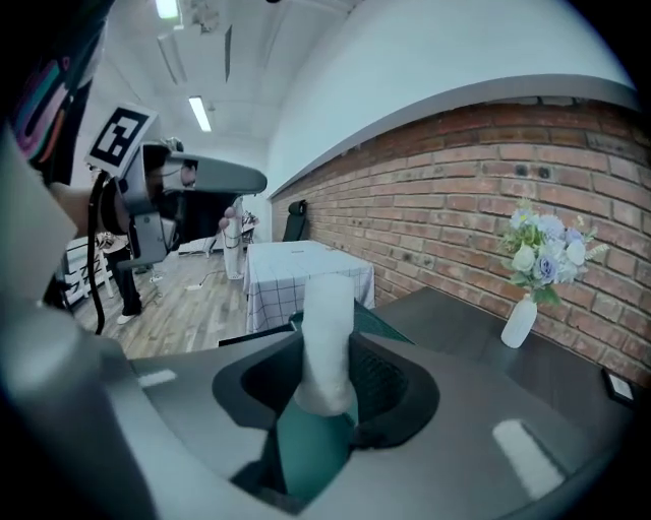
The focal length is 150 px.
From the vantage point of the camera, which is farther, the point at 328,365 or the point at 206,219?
the point at 206,219

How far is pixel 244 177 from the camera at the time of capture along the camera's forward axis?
5.28 inches

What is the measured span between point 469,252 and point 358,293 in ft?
1.712

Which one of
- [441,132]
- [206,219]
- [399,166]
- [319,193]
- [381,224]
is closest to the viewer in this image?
[206,219]

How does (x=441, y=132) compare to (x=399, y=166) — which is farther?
(x=399, y=166)

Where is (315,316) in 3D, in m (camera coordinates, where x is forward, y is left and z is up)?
(0.101, 0.008, -0.042)

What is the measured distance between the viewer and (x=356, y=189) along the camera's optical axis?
0.867 meters

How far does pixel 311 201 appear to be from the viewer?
4.757 ft

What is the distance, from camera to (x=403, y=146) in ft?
1.799

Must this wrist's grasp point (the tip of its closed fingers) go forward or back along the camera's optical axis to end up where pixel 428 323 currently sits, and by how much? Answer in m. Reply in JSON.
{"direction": "forward", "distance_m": 0.222}

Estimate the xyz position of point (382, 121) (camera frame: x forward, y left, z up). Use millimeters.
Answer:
(494, -231, 562)

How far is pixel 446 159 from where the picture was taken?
40.9 centimetres

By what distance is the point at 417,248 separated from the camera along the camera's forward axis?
0.566 meters

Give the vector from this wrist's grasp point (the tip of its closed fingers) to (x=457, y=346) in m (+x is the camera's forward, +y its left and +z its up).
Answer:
(0.137, -0.290, -0.146)

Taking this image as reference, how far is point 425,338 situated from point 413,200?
514 millimetres

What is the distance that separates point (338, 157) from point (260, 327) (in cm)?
114.2

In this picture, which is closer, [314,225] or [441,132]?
[441,132]

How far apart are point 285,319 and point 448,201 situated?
0.765 metres

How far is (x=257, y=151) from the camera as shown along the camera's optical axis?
3.325 m

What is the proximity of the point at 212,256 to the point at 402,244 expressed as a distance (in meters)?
3.942

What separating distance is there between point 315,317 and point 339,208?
102.5 centimetres

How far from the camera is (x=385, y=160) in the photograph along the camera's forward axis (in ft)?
2.142

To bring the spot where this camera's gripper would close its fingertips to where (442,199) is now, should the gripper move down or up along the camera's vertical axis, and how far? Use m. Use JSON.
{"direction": "up", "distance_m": 0.254}

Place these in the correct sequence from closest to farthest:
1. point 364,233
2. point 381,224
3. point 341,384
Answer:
1. point 341,384
2. point 381,224
3. point 364,233

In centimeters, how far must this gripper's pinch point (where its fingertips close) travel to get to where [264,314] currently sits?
53.4

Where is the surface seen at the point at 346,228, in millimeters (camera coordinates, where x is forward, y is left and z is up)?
(994, -125, 184)

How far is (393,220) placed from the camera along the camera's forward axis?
0.663m
